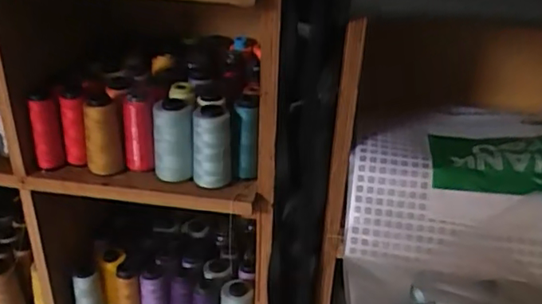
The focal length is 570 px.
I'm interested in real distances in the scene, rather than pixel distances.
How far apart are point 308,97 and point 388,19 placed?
14.0 cm

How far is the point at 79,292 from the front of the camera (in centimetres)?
92.3

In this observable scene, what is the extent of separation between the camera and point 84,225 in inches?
39.54

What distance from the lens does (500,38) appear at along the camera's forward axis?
74.0 cm

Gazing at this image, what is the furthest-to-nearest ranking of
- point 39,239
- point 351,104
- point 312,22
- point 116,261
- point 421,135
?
point 116,261 > point 39,239 > point 421,135 > point 351,104 > point 312,22

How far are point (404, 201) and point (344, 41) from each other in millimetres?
210

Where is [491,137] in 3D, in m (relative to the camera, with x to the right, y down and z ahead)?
(0.297, -0.020, 0.768)

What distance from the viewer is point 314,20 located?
0.63m

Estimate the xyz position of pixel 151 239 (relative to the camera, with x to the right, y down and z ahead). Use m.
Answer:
(-0.210, 0.154, 0.998)

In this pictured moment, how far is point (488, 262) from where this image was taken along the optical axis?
2.182 feet

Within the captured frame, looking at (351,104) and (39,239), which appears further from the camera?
(39,239)

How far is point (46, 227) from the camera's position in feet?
2.78

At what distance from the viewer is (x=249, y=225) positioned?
1.05 metres

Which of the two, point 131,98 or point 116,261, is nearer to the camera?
point 131,98

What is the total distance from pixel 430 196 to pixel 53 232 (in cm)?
55.7

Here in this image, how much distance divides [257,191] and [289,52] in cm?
20.5

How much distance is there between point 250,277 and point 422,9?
51.7cm

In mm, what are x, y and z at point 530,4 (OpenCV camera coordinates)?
(291, -166, 640)

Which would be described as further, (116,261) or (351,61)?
(116,261)

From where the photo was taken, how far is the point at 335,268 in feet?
2.72

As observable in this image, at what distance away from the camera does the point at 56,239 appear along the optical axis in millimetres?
881

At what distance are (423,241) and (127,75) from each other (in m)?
0.45

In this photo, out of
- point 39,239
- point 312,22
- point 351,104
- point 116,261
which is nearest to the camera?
point 312,22
